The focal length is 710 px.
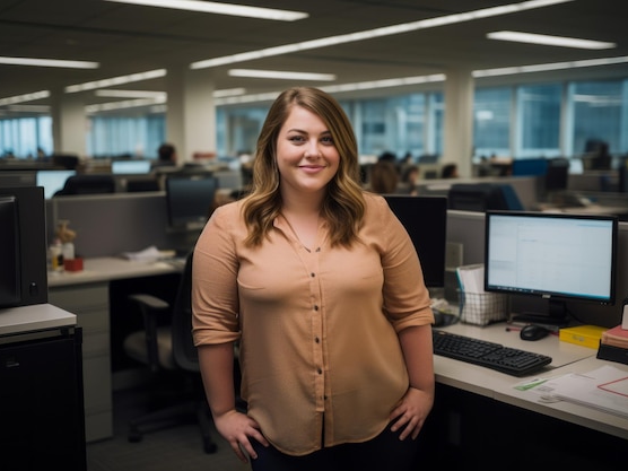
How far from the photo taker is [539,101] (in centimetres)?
1339

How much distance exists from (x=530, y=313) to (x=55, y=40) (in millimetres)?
6590

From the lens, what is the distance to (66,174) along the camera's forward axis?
522cm

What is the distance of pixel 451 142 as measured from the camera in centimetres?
1114

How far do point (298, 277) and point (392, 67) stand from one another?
9.76 m

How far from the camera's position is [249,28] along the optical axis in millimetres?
7166

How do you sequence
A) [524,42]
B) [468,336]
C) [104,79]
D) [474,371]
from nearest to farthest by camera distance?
[474,371] → [468,336] → [524,42] → [104,79]

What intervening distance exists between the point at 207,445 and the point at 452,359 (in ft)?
4.73

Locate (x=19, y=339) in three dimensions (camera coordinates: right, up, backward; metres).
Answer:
(-0.86, -0.30, -2.09)

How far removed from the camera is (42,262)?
7.59 feet

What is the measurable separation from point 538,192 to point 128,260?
4351 mm

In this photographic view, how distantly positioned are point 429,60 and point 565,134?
4.04 m

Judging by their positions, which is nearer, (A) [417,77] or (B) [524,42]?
(B) [524,42]

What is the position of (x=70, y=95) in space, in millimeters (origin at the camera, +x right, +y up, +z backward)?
(-4349, 2504, -12773)

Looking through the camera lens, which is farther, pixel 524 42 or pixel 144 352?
pixel 524 42

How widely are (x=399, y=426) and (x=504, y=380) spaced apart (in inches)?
15.3

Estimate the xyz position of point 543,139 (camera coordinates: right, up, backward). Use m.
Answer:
(4.33, 1.81, -13.30)

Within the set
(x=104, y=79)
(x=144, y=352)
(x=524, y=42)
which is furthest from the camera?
(x=104, y=79)

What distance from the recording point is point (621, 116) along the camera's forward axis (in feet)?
39.4

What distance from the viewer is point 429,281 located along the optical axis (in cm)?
252

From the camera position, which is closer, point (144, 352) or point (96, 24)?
point (144, 352)

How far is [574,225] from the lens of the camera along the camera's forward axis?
2.27m

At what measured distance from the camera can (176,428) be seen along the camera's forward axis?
335 centimetres
